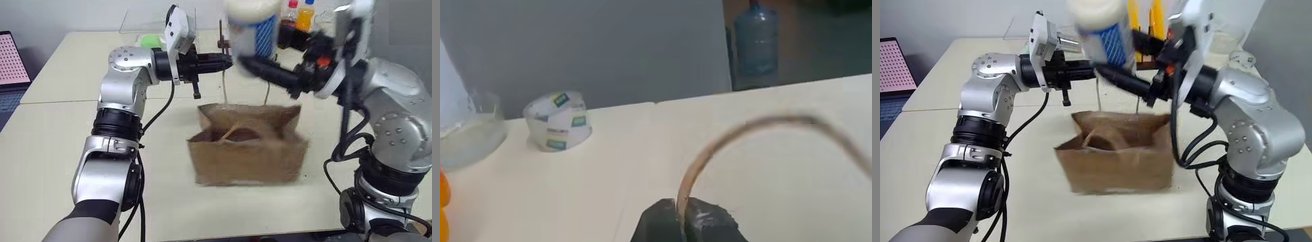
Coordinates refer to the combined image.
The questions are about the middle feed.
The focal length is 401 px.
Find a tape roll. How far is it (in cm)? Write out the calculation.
Position in the image: (558, 120)
Opposite edges: (529, 130), (587, 113)
Size in pixels = √((587 - 529)² + (130 - 113)²) = 60 px
Physical size ≈ 8.9 cm
Distance from the camera = focal length · physical size / size in pixels = 401 · 8.9 / 60 = 59.5 cm
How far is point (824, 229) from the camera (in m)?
0.35
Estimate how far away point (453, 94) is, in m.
0.75
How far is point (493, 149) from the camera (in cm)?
62.8
